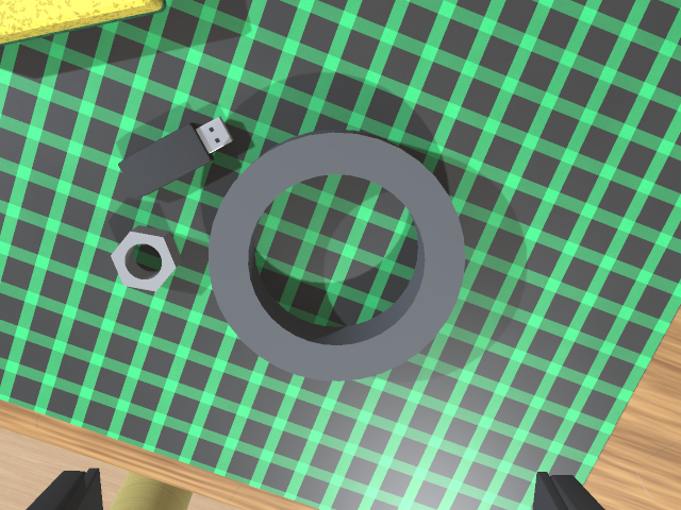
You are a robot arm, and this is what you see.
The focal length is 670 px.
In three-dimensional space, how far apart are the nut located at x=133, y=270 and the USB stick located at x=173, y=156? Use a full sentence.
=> The straight-line distance between the nut located at x=133, y=270 and the USB stick located at x=173, y=156 is 2.2 inches.
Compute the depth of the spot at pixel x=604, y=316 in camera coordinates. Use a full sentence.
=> Along the camera's viewing axis, the spot at pixel x=604, y=316 is 12.6 inches out.
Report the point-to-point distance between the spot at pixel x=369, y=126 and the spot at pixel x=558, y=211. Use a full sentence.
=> The estimated distance from the spot at pixel x=558, y=211 to the spot at pixel x=369, y=126 is 3.7 inches.
